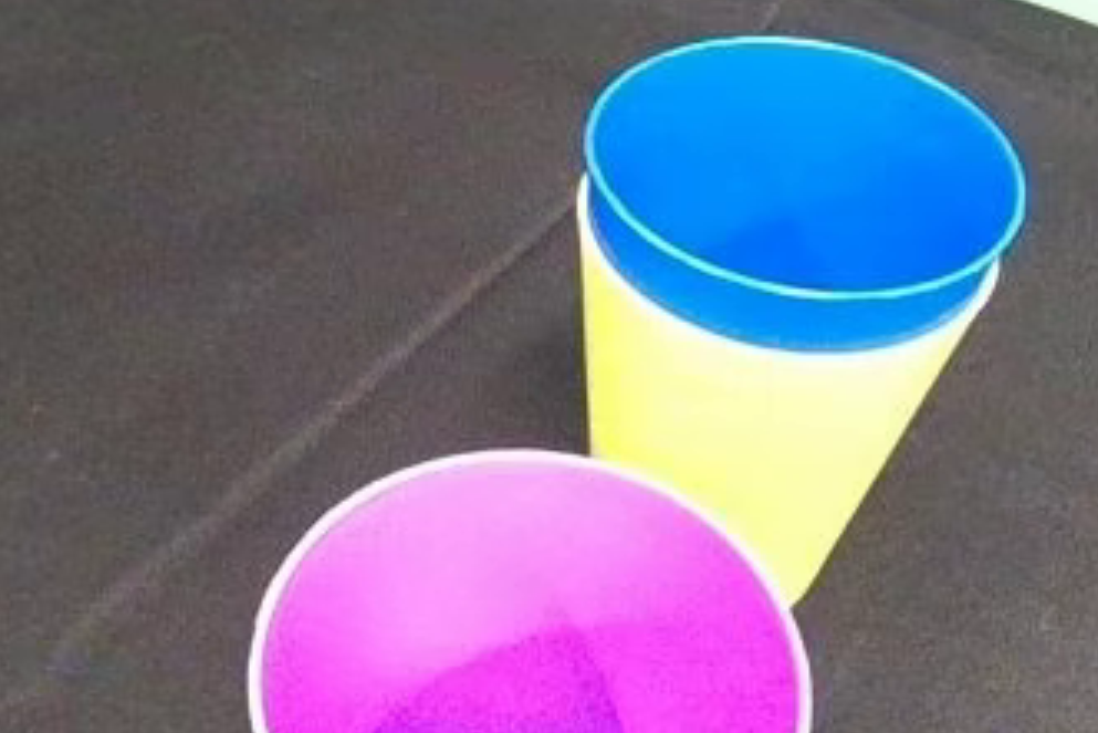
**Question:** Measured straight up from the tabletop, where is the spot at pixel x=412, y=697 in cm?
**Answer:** 3.7 cm.

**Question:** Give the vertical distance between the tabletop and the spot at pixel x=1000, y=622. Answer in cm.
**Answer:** 0.0 cm.

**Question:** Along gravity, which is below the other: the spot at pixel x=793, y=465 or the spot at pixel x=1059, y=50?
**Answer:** The spot at pixel x=1059, y=50.

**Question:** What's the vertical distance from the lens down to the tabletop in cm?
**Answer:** 21.0 cm.

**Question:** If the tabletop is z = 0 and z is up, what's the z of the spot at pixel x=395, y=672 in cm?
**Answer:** 4.6 cm.

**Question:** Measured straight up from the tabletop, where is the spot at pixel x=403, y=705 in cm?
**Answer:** 3.7 cm.

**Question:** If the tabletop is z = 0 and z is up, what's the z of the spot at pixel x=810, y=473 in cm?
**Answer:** 5.2 cm.

